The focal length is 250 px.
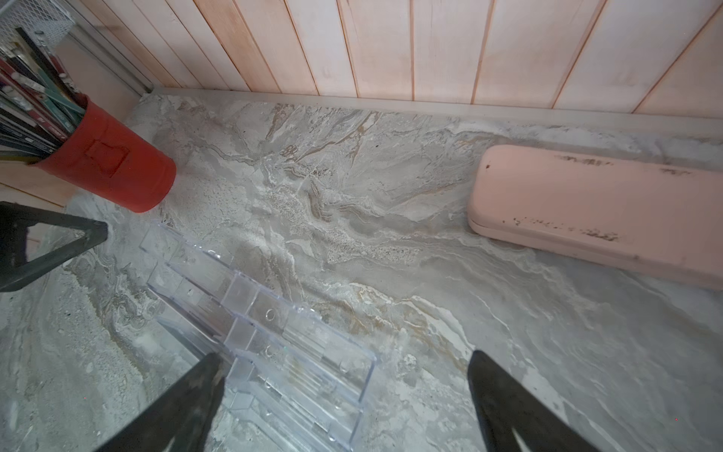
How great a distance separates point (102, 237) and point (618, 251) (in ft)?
1.283

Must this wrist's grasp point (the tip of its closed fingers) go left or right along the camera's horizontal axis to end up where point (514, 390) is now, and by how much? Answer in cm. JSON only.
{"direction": "right", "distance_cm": 4.8}

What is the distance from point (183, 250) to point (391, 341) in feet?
0.888

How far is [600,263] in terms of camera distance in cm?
18.9

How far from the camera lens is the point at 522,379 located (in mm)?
180

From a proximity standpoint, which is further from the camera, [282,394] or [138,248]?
[138,248]

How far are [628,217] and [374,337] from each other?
0.199 meters

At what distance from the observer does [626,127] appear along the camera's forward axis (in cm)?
23.1

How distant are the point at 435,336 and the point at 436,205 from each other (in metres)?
0.111

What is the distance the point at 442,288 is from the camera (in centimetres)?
21.7

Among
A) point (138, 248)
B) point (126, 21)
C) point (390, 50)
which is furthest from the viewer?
point (126, 21)

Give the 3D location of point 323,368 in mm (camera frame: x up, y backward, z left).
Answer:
(-118, -220, 20)

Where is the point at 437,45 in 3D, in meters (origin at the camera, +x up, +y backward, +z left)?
(0.171, -0.260, -0.094)

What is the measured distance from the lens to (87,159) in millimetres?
285

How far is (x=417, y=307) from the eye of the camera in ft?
0.712

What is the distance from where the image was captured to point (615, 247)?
17.1 centimetres

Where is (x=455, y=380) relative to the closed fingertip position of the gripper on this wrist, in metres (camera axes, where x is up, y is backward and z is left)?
(-0.060, -0.096, -0.082)

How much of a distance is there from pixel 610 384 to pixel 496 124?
21.6 cm

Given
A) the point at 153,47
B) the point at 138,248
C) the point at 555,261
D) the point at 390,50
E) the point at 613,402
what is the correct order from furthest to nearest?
1. the point at 153,47
2. the point at 138,248
3. the point at 390,50
4. the point at 555,261
5. the point at 613,402

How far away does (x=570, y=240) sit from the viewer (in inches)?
7.16

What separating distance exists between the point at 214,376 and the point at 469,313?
0.187m

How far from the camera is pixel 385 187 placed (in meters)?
0.269

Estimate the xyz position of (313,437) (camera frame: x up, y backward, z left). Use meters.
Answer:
(-0.161, -0.203, 0.027)

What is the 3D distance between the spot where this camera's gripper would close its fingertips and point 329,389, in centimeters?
14.3

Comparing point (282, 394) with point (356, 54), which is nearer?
point (282, 394)

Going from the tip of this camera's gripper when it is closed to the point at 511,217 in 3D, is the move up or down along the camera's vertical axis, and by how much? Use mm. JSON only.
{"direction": "up", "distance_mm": 55}

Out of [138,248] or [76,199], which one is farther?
[76,199]
